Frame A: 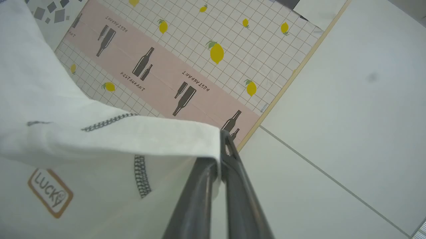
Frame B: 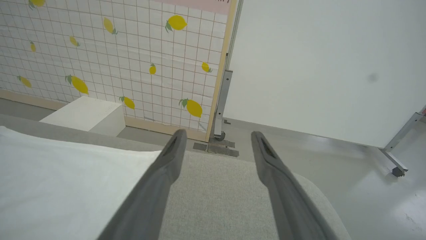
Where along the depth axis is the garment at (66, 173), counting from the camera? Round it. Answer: About 10 inches from the camera.
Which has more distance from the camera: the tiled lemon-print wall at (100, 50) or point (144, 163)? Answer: The tiled lemon-print wall at (100, 50) is the farther one.
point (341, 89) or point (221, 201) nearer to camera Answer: Point (221, 201) is in front.
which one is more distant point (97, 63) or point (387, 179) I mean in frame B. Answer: Point (387, 179), it's more distant.
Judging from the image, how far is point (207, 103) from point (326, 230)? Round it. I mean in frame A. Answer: 40 inches
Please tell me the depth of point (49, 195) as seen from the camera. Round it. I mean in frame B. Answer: Depth: 9 inches.
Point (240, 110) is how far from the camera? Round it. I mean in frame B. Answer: Point (240, 110) sits about 39 inches away.
